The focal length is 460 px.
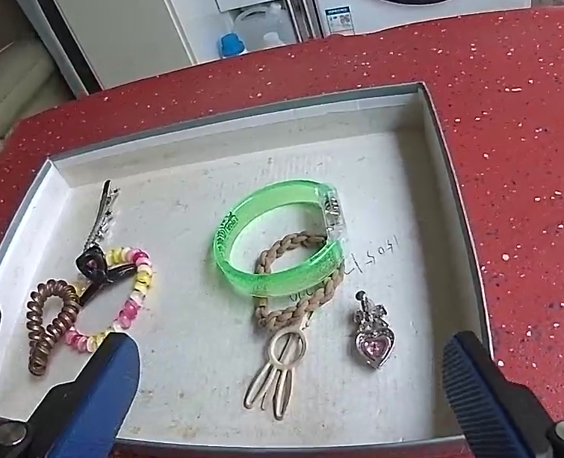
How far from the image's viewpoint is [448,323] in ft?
0.66

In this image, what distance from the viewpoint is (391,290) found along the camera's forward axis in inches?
8.69

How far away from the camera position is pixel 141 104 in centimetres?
42.3

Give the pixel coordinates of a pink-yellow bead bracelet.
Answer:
(132, 300)

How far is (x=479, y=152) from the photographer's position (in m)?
0.27

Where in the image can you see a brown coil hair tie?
(52,320)

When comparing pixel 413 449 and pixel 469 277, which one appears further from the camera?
pixel 469 277

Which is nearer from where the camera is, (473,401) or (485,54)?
(473,401)

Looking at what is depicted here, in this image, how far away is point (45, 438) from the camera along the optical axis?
0.227 feet

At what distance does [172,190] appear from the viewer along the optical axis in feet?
1.03

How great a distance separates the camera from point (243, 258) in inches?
10.18

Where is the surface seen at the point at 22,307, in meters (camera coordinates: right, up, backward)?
(-0.183, -0.056, -0.285)

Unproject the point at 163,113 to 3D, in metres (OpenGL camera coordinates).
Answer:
(-0.109, 0.105, -0.401)

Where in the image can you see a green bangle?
(279, 240)

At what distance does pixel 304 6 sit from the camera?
110.3 cm

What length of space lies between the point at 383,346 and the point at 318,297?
0.04 meters

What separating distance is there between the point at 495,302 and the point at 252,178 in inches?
6.74

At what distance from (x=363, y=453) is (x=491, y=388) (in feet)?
0.28

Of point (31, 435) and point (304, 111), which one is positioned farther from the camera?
point (304, 111)

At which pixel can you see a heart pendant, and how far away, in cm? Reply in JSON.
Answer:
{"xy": [373, 344], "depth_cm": 20.1}

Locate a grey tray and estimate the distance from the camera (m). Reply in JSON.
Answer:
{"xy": [462, 230], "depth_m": 0.199}

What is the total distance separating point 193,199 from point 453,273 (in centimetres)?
17.3

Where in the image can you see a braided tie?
[279, 319]
